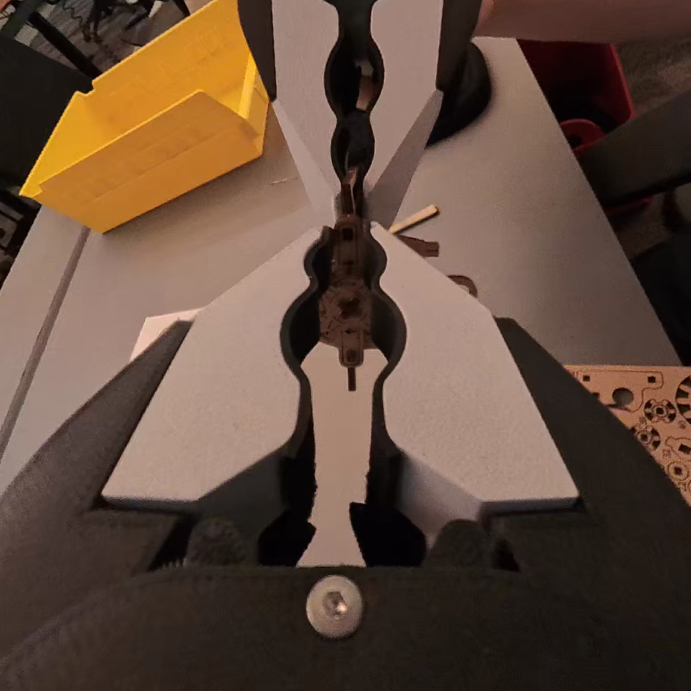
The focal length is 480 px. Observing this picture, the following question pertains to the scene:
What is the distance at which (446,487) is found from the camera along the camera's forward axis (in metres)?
0.069

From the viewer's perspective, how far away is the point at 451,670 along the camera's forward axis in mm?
51

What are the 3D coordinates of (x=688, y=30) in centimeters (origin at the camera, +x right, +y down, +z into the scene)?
(23.0, -21.2, 29.1)

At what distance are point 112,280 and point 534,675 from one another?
595mm

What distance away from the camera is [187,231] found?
52.5 centimetres

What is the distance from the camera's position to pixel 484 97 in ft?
1.235

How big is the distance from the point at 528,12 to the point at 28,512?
1.040 ft

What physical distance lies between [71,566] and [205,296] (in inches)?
16.31

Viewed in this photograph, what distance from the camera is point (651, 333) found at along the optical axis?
0.834 ft

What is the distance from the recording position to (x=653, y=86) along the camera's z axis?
44.15 inches

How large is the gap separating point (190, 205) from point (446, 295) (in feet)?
1.699

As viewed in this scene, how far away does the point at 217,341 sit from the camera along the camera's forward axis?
0.300 feet

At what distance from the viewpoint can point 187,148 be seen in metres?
0.497

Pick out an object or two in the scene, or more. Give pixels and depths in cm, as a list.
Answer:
- small sub-assembly [344,294]: 14.8 cm
- yellow bin [156,143]: 48.6 cm

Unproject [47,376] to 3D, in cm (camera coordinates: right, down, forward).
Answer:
(-32.1, 2.7, 53.2)
